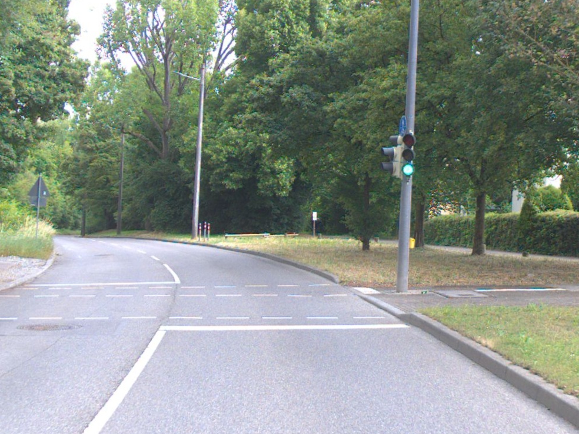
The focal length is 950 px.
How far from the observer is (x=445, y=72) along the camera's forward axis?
28.4m

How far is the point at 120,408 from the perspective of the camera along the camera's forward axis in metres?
7.77

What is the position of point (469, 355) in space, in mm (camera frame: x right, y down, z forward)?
(2034, 1498, 10654)

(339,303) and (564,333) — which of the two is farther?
(339,303)

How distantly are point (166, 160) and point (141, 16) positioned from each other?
10.6 meters

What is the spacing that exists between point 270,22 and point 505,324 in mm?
48517

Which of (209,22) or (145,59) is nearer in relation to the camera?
(209,22)

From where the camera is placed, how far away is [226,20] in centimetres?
7827

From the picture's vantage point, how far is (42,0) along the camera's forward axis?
22.2 metres

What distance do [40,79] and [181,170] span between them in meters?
36.8

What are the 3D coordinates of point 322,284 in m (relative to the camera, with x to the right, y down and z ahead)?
(0.75, 1.45, 21.25)

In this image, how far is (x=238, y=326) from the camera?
1366cm

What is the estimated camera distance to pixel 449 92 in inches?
957

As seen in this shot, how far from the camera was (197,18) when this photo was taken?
6616 cm

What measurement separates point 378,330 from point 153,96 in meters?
64.9

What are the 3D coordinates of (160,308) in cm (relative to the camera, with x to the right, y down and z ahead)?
(-217, 147, 1627)

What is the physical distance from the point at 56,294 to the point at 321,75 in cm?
1317

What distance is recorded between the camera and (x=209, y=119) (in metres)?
62.0

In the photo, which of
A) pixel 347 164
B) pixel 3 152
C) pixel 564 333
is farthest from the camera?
pixel 347 164

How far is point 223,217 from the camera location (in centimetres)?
6732

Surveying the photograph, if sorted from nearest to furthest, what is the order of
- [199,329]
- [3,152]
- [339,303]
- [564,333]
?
[564,333] → [199,329] → [339,303] → [3,152]

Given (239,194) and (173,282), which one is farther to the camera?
(239,194)

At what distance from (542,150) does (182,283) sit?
342 inches
